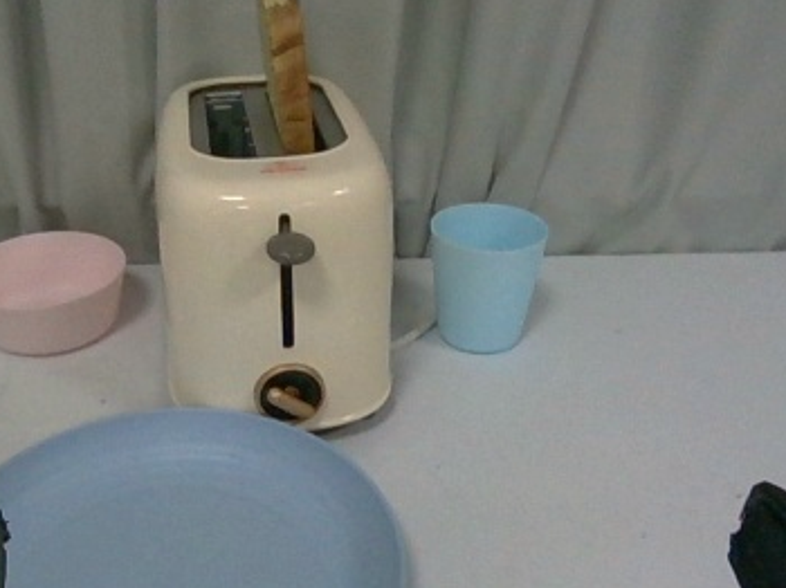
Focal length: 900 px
Teleop check — nudging the hand 6 inches forward, would it still be short of the blue plate near column 183, row 584? Yes or no?
yes
Which way to the blue plate near column 183, row 584 from the tool tip, left or right?
The blue plate near column 183, row 584 lies to the gripper's left.
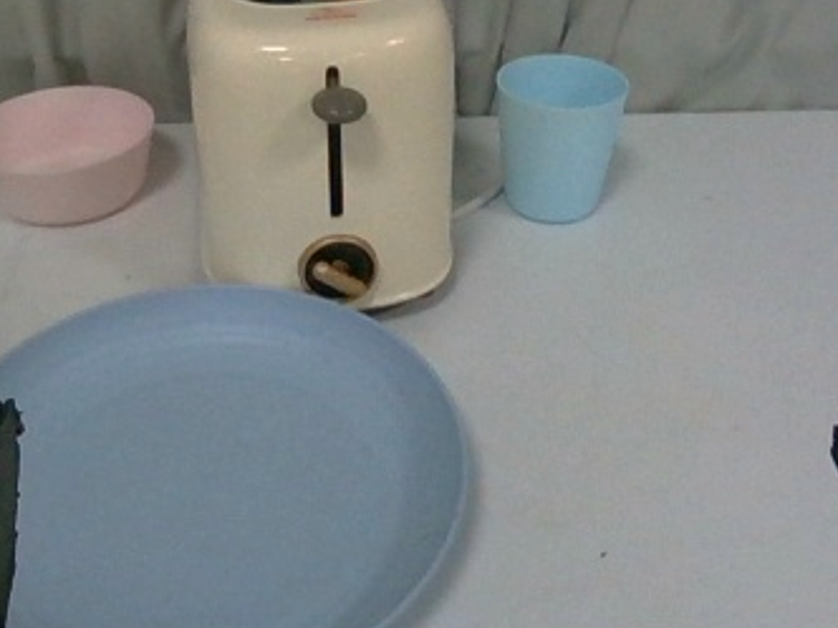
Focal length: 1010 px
Which way to the blue plate near column 218, row 485 from the tool tip, left or right?
The blue plate near column 218, row 485 lies to the gripper's left.
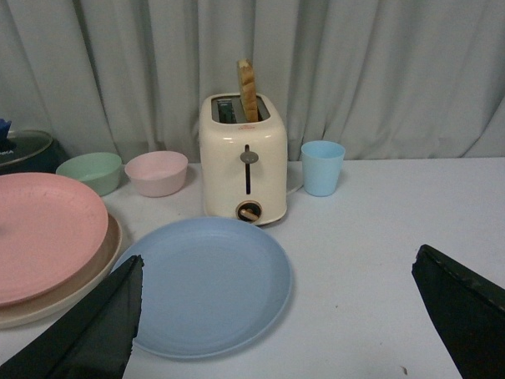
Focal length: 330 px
Which way to the beige plate near column 72, row 291 from the tool tip, left or right?
The beige plate near column 72, row 291 lies to the gripper's left.
